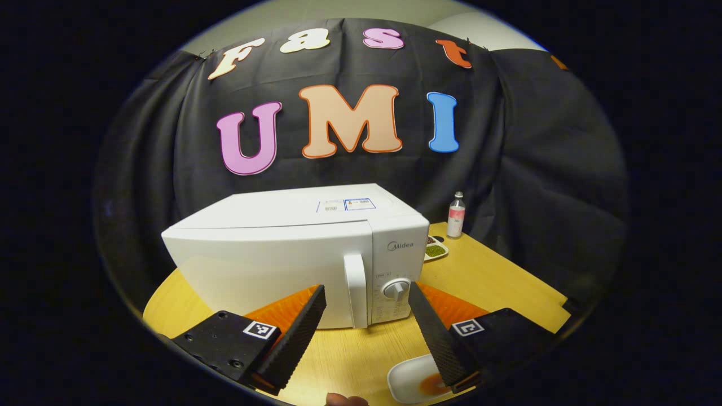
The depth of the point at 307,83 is 49.8 cm.
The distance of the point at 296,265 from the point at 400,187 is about 57.4 cm.
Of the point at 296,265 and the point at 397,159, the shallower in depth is the point at 296,265.
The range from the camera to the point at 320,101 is 52.3 cm.
